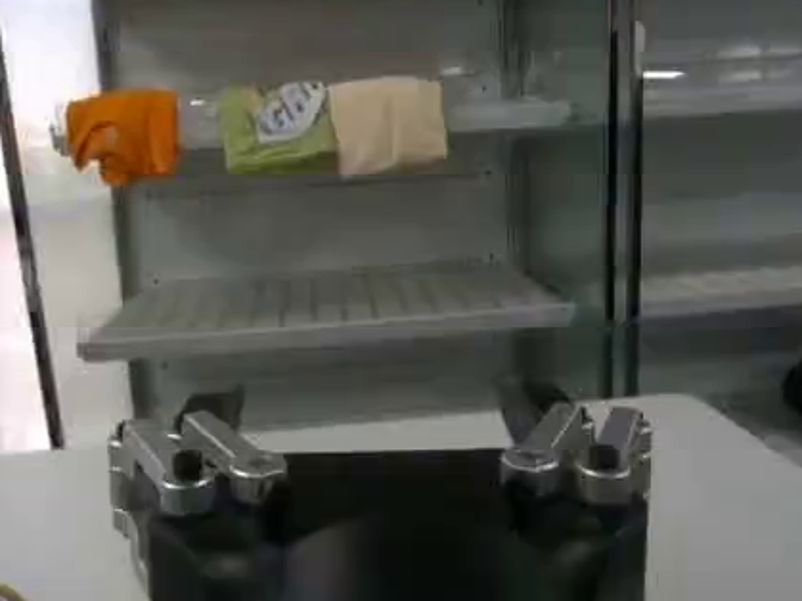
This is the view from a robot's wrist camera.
[request] Is the breadth of the fabric located at column 387, row 117 smaller than 36 centimetres?
[reply] yes
[request] From this vantage point, how far off is the fabric located at column 387, row 117, in cm? Roughly is fine. Say it as you would aloud.
[reply] one hundred eight centimetres
